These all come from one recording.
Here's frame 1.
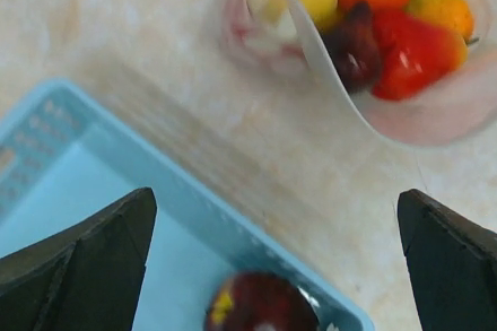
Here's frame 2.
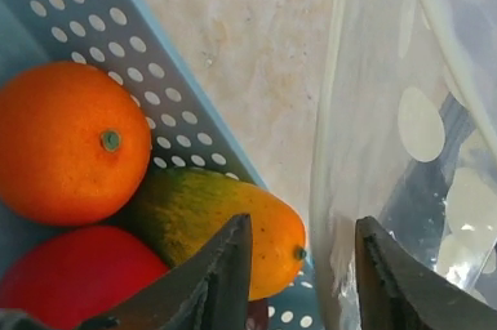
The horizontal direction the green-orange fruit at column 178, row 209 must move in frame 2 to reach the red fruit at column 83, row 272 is left.
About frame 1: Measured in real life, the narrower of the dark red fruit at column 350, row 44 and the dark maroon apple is the dark red fruit.
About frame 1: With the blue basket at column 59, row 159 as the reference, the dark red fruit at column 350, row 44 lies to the right in the picture.
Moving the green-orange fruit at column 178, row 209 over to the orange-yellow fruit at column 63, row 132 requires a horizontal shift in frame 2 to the left.
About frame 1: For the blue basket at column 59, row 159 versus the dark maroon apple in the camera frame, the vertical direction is up.
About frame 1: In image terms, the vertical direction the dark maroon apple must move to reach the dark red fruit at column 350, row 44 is up.
